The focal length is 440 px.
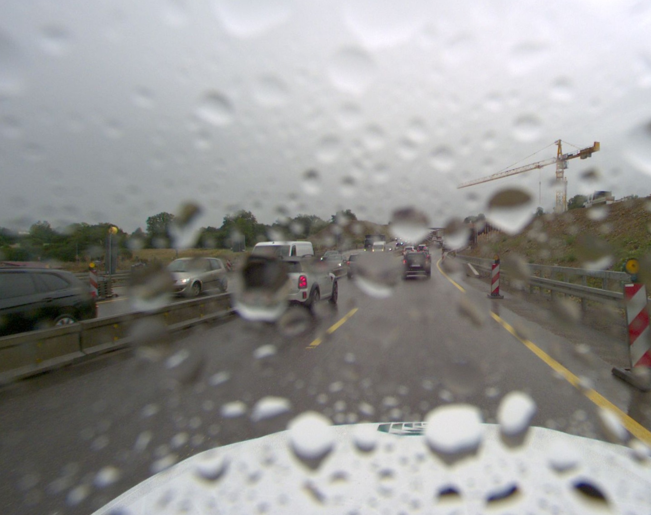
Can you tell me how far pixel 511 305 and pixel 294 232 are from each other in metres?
6.53

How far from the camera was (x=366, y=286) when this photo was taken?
27.9 meters

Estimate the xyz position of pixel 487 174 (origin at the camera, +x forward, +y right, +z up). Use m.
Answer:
(14.48, 5.65, 2.85)

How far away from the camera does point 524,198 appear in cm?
1415

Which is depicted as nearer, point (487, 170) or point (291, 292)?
point (291, 292)

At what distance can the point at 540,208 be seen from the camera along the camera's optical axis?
13.9m

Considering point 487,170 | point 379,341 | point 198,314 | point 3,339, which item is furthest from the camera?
point 487,170

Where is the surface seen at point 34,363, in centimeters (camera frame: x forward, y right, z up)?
(679, -379, -141)

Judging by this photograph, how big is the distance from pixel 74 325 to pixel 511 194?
1257 cm

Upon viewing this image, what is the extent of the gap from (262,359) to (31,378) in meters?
5.10

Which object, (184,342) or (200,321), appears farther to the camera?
(200,321)

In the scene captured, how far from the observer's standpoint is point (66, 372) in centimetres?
701

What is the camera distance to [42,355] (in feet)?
22.9

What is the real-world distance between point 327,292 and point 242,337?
7.53ft

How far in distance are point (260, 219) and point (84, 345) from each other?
4657mm

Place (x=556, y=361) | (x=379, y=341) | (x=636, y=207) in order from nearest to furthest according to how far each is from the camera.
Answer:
(x=556, y=361) → (x=379, y=341) → (x=636, y=207)

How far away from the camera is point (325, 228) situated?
1112 centimetres

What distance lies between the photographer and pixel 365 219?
27805mm

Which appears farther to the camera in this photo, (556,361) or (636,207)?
(636,207)

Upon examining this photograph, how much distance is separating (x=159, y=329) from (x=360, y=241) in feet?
63.9

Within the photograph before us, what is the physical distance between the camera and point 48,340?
7.03 meters

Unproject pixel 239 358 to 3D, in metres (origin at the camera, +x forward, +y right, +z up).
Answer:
(10.98, -1.90, -2.36)

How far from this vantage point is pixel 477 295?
14783 millimetres
